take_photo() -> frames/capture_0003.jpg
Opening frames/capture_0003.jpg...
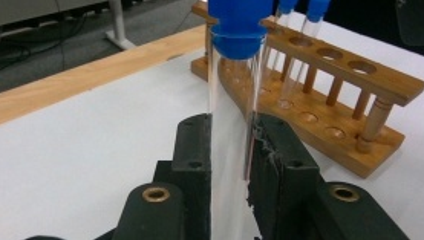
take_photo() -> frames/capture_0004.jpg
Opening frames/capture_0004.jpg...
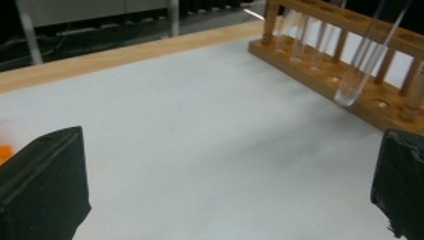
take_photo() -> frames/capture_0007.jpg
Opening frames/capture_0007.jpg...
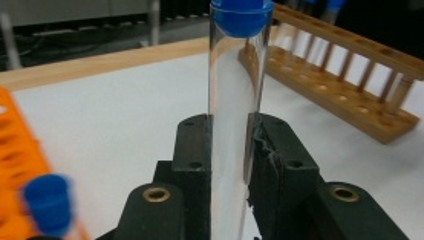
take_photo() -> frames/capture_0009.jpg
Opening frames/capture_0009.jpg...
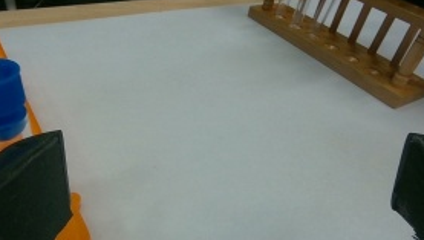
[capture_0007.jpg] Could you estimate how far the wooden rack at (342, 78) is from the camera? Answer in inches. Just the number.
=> 17.7
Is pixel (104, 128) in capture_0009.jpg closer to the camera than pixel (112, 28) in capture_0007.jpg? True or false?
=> true
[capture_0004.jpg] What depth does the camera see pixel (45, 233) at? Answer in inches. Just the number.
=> 2.7
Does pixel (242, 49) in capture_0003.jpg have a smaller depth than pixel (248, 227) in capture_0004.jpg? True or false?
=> true
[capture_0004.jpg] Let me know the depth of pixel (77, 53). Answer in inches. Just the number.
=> 72.9
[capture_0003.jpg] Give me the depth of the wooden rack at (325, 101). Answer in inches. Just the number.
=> 14.2
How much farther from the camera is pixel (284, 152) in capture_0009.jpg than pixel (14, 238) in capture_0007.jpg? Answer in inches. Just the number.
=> 3.8
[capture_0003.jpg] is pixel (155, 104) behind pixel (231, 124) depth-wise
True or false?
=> true
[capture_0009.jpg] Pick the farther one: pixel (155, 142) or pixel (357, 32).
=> pixel (357, 32)
